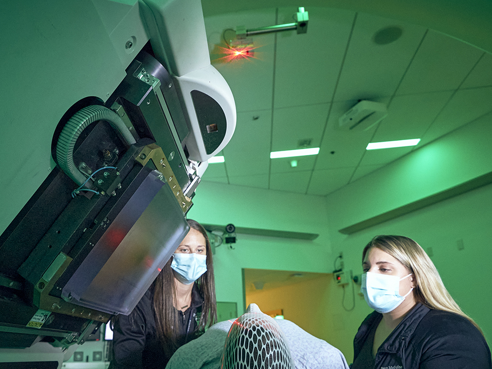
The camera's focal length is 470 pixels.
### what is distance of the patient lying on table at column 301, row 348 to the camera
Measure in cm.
135.7 centimetres

